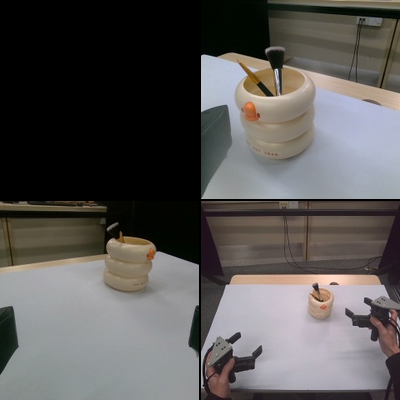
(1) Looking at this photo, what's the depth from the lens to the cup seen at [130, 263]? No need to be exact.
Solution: 36 cm
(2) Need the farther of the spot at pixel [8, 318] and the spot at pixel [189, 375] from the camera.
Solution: the spot at pixel [189, 375]
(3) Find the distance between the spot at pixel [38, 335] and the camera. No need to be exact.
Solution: 25 cm
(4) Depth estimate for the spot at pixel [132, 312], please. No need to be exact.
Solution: 33 cm
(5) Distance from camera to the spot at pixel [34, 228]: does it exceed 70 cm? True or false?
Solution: true
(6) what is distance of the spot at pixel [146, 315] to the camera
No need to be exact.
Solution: 32 cm
